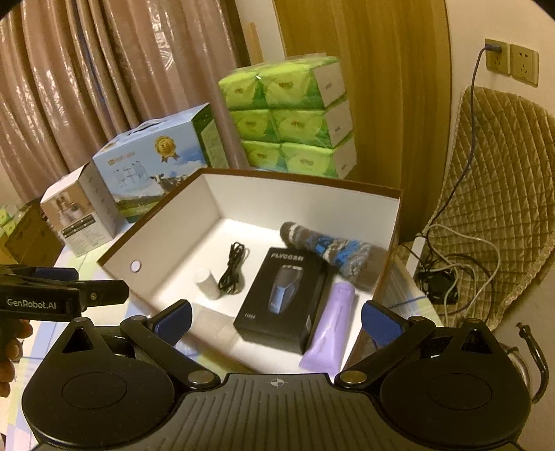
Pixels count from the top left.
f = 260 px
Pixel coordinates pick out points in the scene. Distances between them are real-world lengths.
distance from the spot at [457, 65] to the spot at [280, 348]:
857 millimeters.
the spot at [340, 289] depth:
306 millimeters.
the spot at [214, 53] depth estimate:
1067 millimeters.
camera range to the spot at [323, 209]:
363 millimeters.
